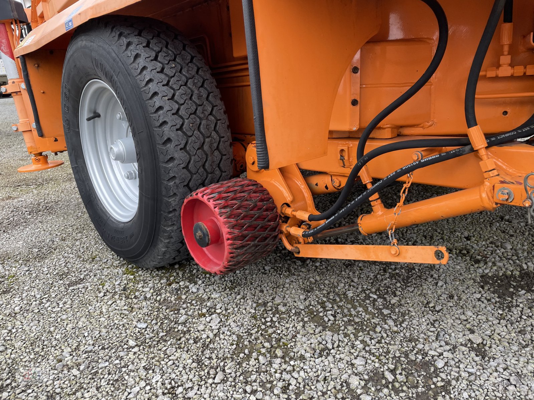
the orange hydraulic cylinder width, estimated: 0.07 m
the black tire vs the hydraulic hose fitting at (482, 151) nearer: the hydraulic hose fitting
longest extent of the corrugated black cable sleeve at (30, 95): 0.42 m
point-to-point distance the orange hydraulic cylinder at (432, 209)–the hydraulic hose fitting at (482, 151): 0.23 m
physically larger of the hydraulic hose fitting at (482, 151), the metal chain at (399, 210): the metal chain
